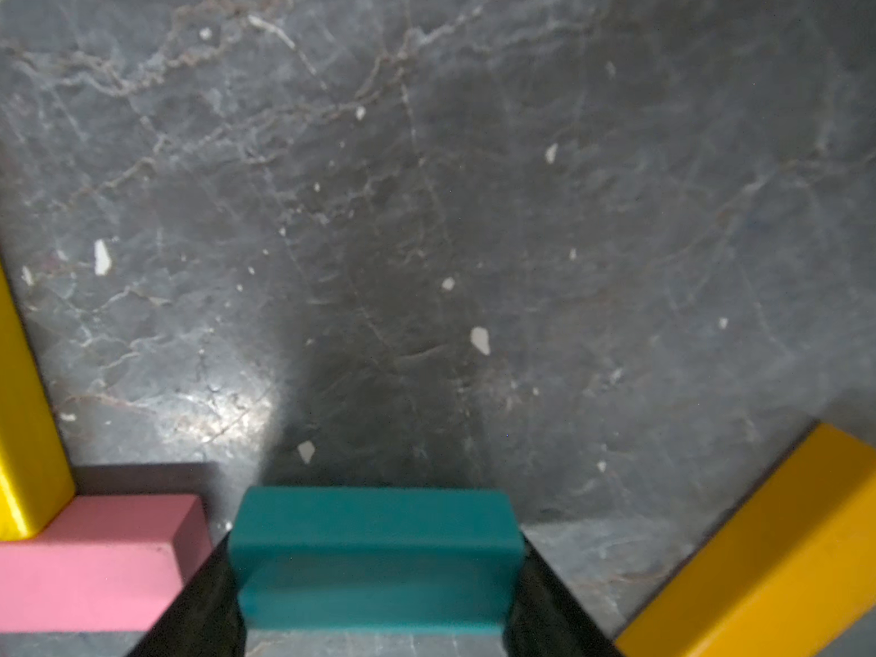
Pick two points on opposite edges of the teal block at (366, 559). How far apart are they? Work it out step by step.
Real size ≈ 6.2 cm
Edge pixels: (229, 557), (521, 562)
Size in pixels = sqrt((521 - 229)^2 + (562 - 557)^2) = 292 px
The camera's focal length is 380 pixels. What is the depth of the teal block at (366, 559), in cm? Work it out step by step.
Depth = focal length * real size / size in pixels = 380 * 6.2 / 292 = 8.1 cm
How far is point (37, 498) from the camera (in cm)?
9.0
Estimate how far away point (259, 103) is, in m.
0.072
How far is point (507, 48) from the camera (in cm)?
6.9
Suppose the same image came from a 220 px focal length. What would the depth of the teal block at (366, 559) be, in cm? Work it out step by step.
Depth = focal length * real size / size in pixels = 220 * 6.2 / 292 = 4.7 cm
